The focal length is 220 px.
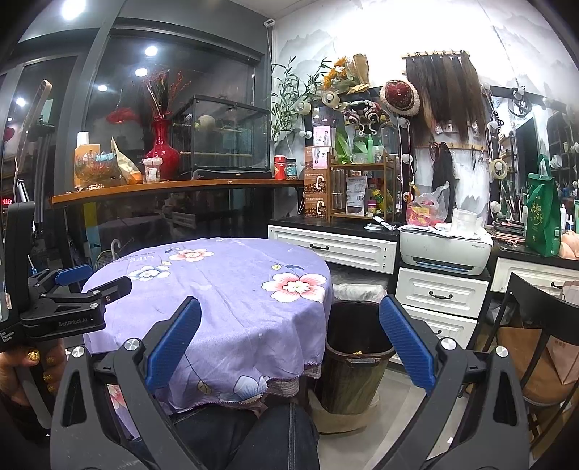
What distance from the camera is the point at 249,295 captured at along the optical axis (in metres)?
0.458

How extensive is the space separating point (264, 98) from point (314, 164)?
2.901 feet

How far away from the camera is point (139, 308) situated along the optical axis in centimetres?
36.4

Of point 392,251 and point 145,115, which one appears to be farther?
point 145,115

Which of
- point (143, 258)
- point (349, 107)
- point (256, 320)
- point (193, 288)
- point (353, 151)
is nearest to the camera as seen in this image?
point (256, 320)

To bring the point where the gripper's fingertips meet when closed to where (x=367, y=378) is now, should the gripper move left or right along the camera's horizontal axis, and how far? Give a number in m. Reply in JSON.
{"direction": "right", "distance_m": 0.206}

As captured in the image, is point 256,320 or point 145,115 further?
point 145,115

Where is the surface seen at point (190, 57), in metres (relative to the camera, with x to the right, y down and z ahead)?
(-0.782, -1.389, 1.207)

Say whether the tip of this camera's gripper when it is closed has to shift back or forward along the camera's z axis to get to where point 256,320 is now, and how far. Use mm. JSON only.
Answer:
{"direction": "forward", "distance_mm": 238}

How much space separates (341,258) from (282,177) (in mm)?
692

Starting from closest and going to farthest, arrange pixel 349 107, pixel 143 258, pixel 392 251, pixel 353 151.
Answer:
pixel 143 258, pixel 392 251, pixel 349 107, pixel 353 151

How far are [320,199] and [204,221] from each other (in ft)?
3.619

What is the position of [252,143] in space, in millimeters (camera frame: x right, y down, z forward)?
(-292, -691, 1590)

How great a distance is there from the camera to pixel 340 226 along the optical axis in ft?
3.640

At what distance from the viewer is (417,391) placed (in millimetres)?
745

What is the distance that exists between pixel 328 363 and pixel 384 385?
630mm

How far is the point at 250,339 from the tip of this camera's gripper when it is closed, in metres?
0.247

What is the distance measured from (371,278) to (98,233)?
185.5 cm

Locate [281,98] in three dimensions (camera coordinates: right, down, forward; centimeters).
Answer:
(-6.8, -108.1, 154.3)

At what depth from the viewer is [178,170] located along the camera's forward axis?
1175mm

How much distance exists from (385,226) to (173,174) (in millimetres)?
1169

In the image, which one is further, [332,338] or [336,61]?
[336,61]

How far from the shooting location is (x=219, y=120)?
4.474 feet

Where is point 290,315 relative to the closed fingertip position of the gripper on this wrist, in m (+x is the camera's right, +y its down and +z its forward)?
(0.000, 0.112, 0.255)

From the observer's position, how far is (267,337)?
341 millimetres

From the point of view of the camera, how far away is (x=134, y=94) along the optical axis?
3.515 feet

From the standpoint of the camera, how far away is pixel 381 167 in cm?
103.1
